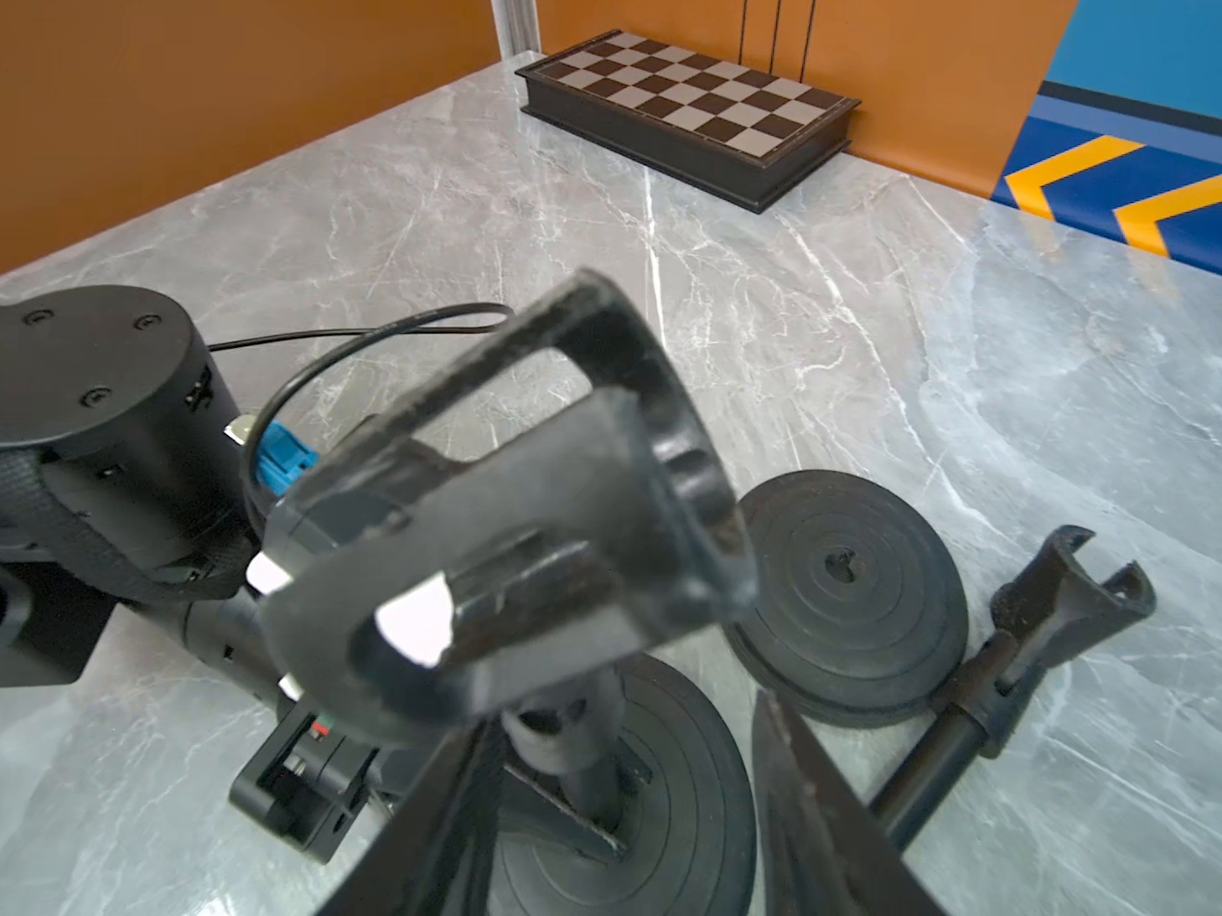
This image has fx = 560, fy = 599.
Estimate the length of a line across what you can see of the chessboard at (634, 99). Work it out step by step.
True size ≈ 32.2 cm
Opposite edges: (528, 65), (824, 161)
Size in the image = √((824 − 528)² + (161 − 65)²) = 311 px
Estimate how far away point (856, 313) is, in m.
0.393
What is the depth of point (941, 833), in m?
0.209
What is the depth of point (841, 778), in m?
0.073
